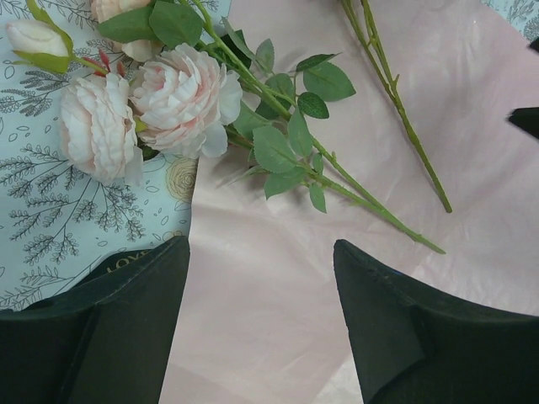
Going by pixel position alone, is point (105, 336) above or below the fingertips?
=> In the photo, point (105, 336) is below the fingertips.
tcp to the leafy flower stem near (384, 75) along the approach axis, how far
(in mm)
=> Approx. 242 mm.
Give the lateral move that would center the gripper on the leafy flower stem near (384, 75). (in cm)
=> It comes to 12.7 cm to the right.
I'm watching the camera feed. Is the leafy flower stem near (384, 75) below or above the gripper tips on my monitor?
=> In the frame, the leafy flower stem near (384, 75) is above the gripper tips.
